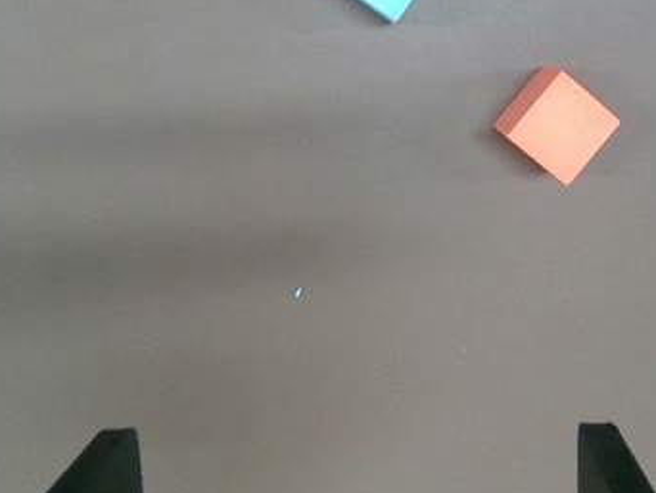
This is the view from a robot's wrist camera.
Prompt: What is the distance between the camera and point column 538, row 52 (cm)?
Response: 55.7

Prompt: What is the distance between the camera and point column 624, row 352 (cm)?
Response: 62.3

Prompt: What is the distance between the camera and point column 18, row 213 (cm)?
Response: 61.5

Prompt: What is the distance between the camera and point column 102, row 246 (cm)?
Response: 61.9

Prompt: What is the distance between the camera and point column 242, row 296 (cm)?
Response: 62.6

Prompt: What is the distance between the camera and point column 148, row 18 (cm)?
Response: 56.7

